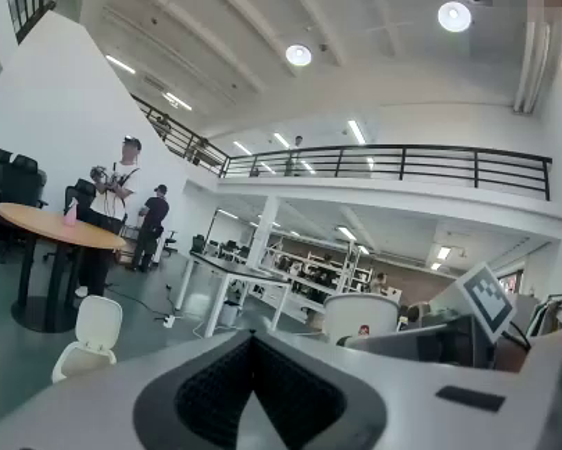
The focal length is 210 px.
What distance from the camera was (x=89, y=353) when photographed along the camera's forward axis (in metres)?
0.55

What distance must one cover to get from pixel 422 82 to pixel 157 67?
7704 millimetres

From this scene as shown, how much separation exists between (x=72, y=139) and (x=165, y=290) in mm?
2756

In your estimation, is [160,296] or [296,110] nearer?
[160,296]

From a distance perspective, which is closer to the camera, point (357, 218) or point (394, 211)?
point (394, 211)

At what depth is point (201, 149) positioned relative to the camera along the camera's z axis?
18.390 ft

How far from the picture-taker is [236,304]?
2.46m

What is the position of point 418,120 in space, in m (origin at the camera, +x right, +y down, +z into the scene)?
(3.073, -2.294, 4.080)

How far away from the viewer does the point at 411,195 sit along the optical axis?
298.1 centimetres

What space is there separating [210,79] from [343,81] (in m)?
4.11

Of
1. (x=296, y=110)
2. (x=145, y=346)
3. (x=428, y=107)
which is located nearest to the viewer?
(x=145, y=346)

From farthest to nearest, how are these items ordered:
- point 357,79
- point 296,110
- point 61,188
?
point 296,110
point 357,79
point 61,188

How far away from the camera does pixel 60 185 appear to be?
6.797 feet

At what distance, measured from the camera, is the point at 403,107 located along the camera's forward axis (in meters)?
4.25

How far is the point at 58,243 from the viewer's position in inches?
34.08

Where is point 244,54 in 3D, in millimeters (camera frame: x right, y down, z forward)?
(-861, -4822, 4975)

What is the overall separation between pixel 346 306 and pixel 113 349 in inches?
65.69

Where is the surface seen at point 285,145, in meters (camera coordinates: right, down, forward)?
(0.198, -2.977, 7.628)

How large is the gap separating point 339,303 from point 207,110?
900.0 centimetres

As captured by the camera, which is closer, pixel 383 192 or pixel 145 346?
pixel 145 346

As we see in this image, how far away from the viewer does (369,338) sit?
5.34 inches

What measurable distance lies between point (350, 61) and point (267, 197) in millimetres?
4128

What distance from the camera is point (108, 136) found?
2582 millimetres
